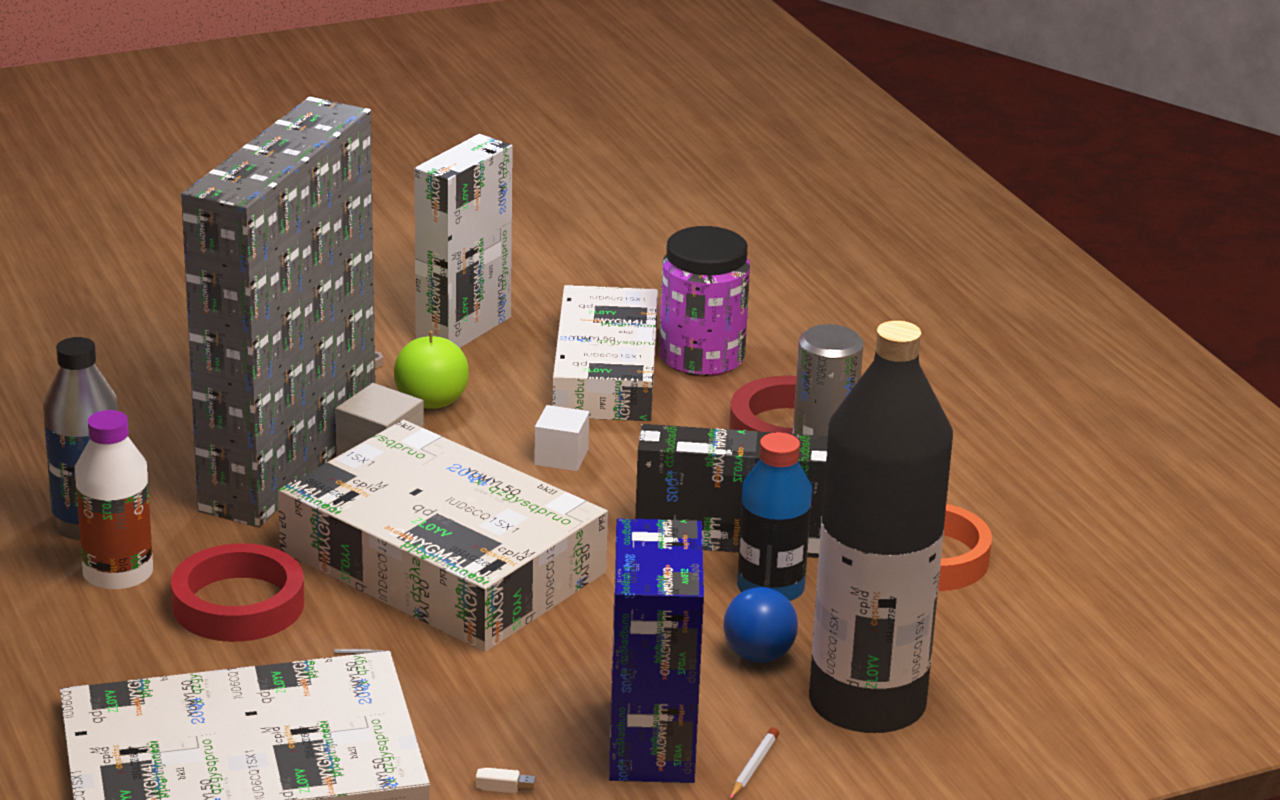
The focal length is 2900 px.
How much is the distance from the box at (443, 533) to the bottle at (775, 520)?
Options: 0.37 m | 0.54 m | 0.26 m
0.26 m
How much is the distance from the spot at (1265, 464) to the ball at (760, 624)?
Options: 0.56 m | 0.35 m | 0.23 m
0.56 m
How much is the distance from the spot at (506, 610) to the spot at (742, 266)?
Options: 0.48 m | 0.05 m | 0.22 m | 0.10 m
0.48 m
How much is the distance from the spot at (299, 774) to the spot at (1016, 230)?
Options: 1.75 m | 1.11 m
1.11 m
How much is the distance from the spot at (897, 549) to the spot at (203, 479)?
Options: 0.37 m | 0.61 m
0.61 m
